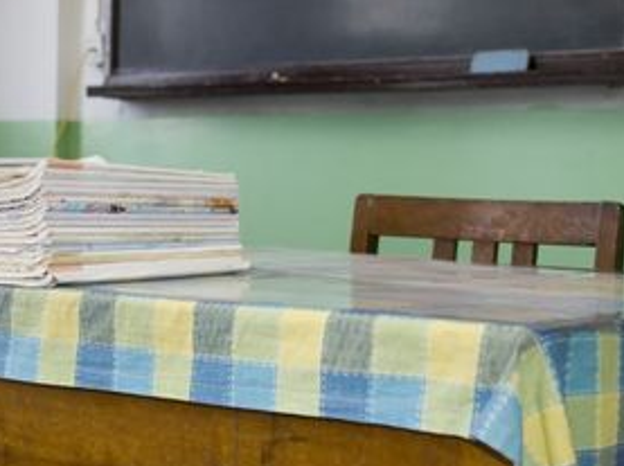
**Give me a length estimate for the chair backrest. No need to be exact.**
0.3 meters

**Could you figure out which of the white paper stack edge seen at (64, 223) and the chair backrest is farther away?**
the chair backrest

